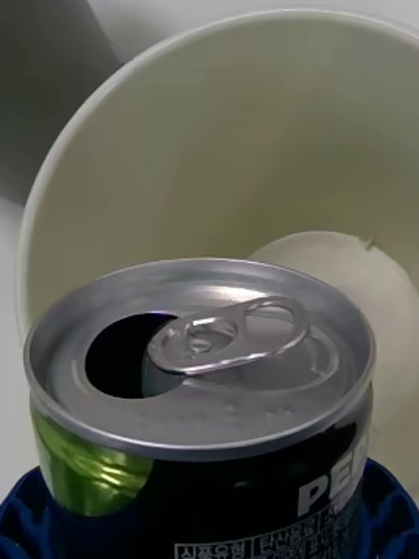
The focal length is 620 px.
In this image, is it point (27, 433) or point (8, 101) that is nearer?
point (8, 101)

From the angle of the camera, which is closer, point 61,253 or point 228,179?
point 61,253

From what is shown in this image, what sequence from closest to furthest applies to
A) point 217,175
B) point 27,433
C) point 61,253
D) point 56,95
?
point 61,253
point 217,175
point 56,95
point 27,433

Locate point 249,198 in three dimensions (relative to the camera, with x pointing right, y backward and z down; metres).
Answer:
(0.025, -0.382, -0.051)

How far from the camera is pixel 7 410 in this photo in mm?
489

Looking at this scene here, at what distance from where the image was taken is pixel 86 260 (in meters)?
0.290

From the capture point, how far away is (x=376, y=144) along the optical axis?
0.310m

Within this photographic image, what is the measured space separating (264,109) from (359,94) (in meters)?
0.047

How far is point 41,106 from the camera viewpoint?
1.302 feet

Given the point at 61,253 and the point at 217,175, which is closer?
the point at 61,253

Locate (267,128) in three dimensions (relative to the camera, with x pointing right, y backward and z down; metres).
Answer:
(0.030, -0.317, -0.079)

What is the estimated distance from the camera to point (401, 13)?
481 mm

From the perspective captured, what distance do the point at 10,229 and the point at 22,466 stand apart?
197 mm

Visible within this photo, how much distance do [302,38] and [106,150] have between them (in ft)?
0.329

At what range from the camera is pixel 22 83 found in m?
0.370

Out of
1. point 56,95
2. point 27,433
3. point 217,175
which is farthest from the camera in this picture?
point 27,433

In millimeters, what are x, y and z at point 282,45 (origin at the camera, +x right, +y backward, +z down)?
(32, -264, -102)

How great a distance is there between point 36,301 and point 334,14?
0.170 meters

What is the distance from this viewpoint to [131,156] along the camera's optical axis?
29.5 cm

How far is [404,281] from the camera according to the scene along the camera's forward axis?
42.0cm

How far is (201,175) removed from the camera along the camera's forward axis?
0.339 meters

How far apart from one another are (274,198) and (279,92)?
0.108 metres

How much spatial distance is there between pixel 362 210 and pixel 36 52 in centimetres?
22.6
